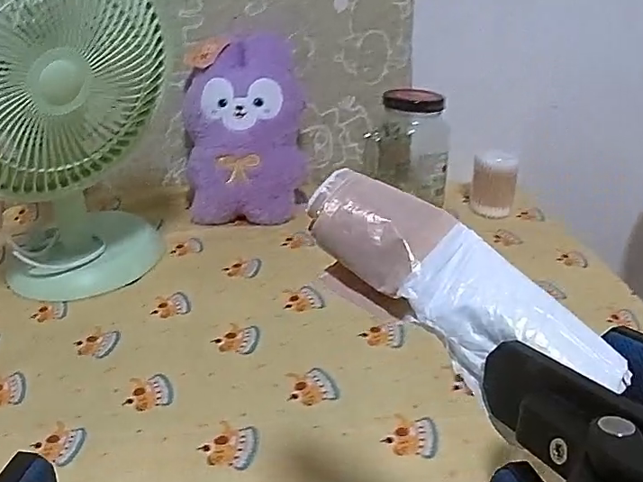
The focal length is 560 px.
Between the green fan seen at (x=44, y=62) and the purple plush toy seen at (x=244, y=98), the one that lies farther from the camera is the purple plush toy.
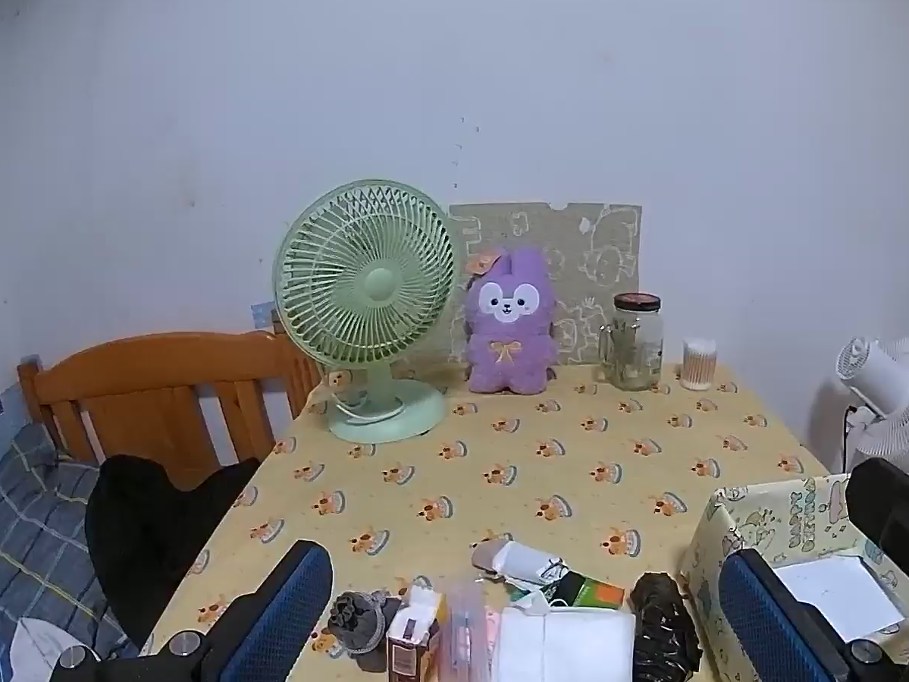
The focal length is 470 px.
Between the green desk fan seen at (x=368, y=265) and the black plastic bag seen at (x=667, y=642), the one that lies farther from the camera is the green desk fan.
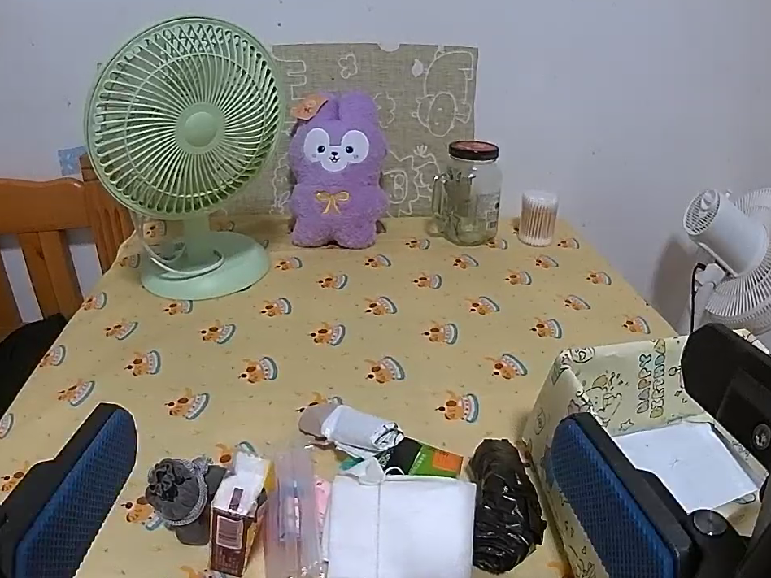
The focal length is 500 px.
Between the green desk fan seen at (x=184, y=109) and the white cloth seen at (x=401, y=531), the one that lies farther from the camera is the green desk fan.
